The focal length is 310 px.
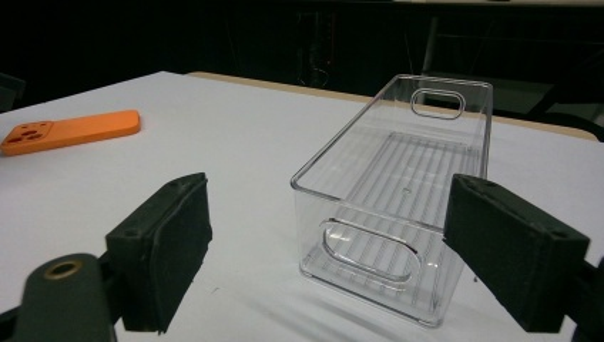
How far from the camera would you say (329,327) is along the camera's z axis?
0.178m

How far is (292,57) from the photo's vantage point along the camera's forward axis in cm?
167.8

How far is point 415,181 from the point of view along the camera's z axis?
30.1cm

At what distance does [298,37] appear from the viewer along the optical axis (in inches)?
64.64

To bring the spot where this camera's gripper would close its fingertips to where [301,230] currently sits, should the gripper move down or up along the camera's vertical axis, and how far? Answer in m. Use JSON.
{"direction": "down", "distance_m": 0.030}

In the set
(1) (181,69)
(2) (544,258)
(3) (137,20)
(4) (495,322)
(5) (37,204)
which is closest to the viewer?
(2) (544,258)

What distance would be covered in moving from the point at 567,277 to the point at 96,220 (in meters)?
0.308

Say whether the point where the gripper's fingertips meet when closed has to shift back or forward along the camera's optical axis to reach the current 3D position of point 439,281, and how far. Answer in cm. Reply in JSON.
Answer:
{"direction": "forward", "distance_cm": 4.3}

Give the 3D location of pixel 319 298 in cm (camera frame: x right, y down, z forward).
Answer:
(1.2, 8.1, 19.5)

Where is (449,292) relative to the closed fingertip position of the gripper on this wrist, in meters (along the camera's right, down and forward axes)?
(0.067, 0.056, 0.045)

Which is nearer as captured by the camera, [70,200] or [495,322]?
[495,322]

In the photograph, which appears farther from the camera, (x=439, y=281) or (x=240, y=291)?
(x=240, y=291)

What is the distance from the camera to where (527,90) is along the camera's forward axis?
4.643 feet

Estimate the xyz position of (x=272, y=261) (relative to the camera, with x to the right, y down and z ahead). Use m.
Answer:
(-0.021, 0.065, 0.222)

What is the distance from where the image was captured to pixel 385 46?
5.837 feet

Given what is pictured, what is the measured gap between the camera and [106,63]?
1118 millimetres

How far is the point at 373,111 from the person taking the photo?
0.290 meters

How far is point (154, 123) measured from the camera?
445 mm

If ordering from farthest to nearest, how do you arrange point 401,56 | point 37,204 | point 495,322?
point 401,56
point 37,204
point 495,322

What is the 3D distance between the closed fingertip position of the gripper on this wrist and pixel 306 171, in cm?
7.4

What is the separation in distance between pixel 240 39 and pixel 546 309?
1732 mm

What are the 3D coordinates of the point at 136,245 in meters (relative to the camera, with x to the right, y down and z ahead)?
(-0.033, 0.015, 0.061)

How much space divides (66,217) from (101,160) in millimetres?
104

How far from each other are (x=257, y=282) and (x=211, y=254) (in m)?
0.045

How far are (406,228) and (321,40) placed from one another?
2.120 metres

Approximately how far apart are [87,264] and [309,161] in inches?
5.61

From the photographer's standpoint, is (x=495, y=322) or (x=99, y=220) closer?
(x=495, y=322)
